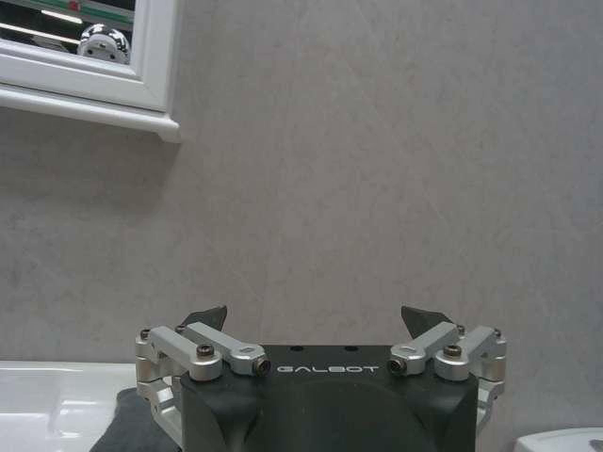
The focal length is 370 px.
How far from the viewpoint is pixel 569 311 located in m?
0.79

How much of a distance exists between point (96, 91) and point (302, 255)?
0.39 metres

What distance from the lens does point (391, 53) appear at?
2.102ft

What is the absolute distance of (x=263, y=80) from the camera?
1.949 feet

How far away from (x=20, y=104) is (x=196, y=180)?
23.9cm

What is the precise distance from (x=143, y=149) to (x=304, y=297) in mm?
359

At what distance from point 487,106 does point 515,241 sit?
278 mm

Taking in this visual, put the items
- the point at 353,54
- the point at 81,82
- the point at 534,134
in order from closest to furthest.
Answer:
the point at 81,82 → the point at 353,54 → the point at 534,134

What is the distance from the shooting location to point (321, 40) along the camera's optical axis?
61.0cm

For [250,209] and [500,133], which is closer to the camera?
[250,209]

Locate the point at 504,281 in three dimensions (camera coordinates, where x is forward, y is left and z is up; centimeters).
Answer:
(74.5, -42.8, -10.9)

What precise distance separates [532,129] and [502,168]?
105 millimetres

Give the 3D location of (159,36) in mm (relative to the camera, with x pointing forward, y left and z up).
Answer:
(451, 170, 239)

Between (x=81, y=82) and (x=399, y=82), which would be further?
(x=399, y=82)

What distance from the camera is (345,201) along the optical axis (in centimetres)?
64.8

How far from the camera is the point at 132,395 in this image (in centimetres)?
52.3

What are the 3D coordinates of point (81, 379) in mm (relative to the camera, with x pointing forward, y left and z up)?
(541, 320, -227)

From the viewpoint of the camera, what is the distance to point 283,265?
63.3 cm

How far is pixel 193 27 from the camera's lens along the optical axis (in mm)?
561

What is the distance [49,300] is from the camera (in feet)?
1.79

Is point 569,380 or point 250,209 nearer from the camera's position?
point 250,209

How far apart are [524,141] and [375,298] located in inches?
17.21

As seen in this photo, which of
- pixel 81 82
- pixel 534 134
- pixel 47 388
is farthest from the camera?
pixel 534 134
